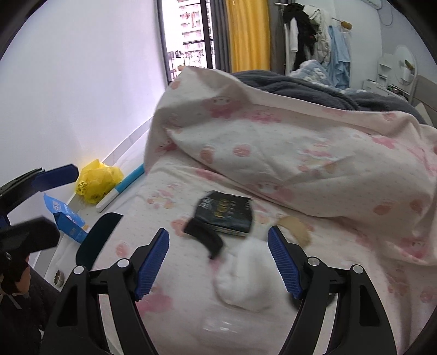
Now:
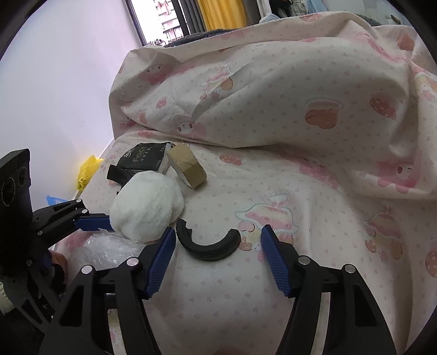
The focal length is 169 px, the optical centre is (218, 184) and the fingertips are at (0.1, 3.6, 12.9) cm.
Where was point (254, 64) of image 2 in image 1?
[356, 158]
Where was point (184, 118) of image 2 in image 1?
[273, 180]
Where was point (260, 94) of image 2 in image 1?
[355, 187]
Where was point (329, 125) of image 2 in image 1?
[383, 213]
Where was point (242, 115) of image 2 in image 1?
[334, 197]
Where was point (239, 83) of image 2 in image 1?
[340, 170]
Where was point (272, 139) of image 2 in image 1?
[343, 216]
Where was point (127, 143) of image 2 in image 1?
[183, 180]
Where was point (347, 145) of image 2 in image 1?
[386, 225]
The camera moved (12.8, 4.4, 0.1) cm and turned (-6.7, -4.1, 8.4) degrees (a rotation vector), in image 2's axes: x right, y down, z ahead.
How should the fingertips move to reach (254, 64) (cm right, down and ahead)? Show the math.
Match in image 1: (356, 158)
Lens distortion: too large to triangulate
Depth by eye ≈ 12.6 cm
Right of the camera ≈ 3.5 cm
Down from the camera ≈ -11.3 cm
Offset = (right, down, depth) - fingertips = (3.5, -11.3, 12.6) - (0.1, 3.6, 12.9) = (3.4, -14.9, -0.3) cm
Would the fingertips close on that exact spot? no
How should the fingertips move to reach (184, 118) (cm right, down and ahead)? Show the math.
Match in image 1: (273, 180)
Lens distortion: small
Without the rotation = (273, 180) rotated by (6.7, 4.1, -8.4) degrees = (285, 151)
Parallax in x = 285 - 184 = 101 px
Pixels from centre = 285 - 218 = 67 px
Depth = (focal length × move right - pixels from centre × move ahead) / parallax = (169 × 12.8 - 67 × 0.1) / 101 = (2163.2 - 6.7) / 101 = 2156.5 / 101 = 21.4 cm
Right of the camera ≈ -4.6 cm
Down from the camera ≈ -8.9 cm
Offset = (right, down, depth) - fingertips = (-4.6, -8.9, 21.4) - (0.1, 3.6, 12.9) = (-4.7, -12.5, 8.5) cm
Would the fingertips close on that exact spot? no
